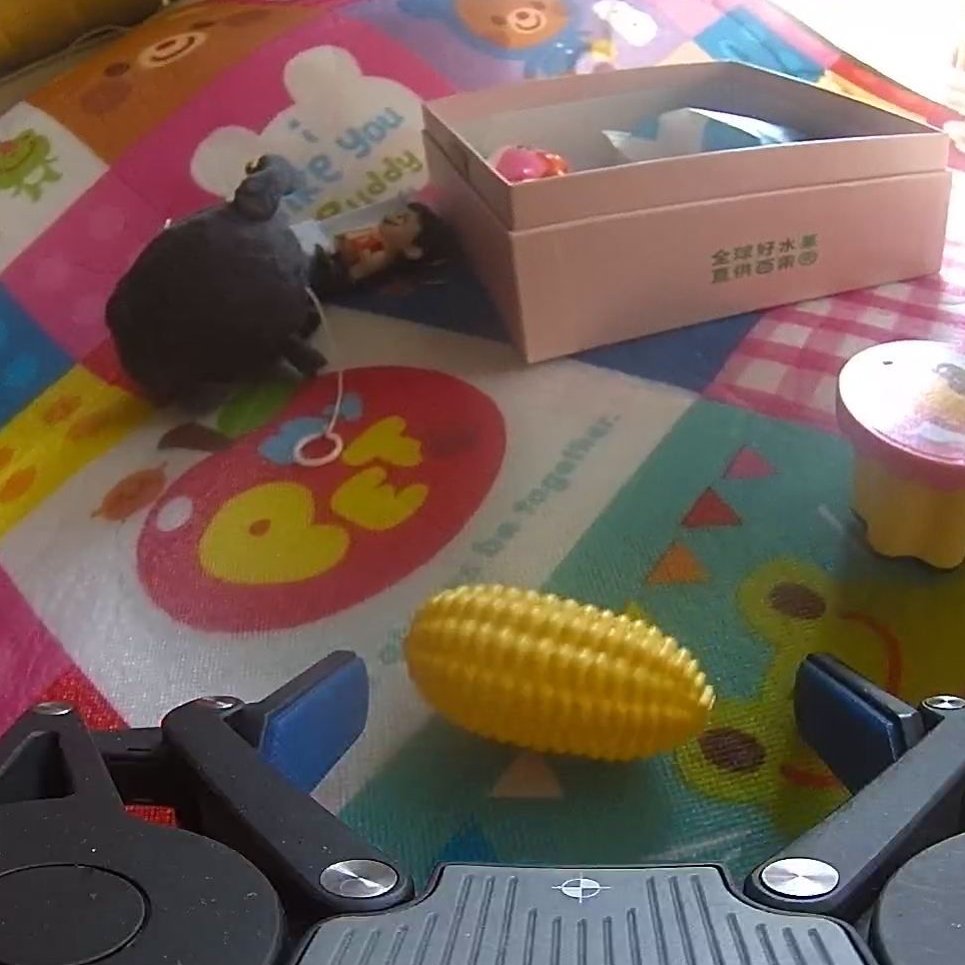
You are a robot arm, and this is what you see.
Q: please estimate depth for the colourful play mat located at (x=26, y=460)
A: Around 266 mm.
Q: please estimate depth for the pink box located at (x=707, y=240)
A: Around 260 mm.
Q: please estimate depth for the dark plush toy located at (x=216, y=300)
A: Around 252 mm.
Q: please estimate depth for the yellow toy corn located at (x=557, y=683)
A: Around 125 mm.
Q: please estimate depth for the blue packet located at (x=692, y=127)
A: Around 352 mm.
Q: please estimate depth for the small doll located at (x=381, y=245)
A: Around 337 mm.
